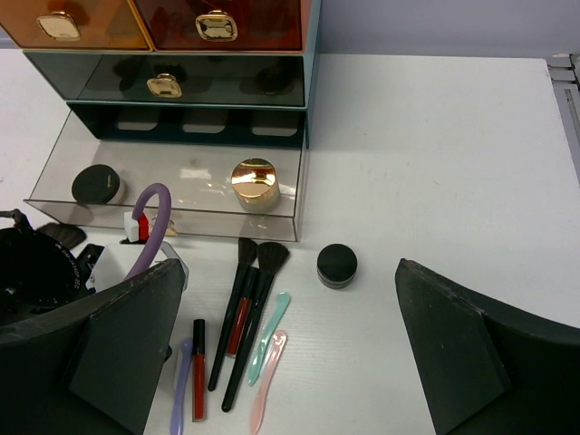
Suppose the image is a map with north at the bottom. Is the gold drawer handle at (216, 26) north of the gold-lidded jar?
No.
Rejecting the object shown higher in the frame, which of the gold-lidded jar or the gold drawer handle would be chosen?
The gold-lidded jar.
